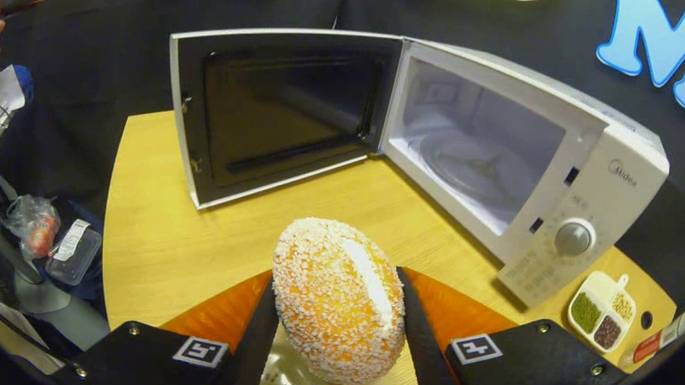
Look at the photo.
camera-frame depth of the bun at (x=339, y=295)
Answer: 11.5 cm
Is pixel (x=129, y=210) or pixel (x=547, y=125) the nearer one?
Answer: pixel (x=547, y=125)
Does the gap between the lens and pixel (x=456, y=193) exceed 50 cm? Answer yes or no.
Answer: no
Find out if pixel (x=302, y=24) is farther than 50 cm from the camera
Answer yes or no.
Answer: yes
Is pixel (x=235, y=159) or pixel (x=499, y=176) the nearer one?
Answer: pixel (x=235, y=159)
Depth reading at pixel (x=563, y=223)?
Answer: 21.4 cm
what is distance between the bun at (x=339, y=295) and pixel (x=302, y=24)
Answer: 121.7 cm
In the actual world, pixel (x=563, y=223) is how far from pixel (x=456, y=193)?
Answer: 19.5 cm
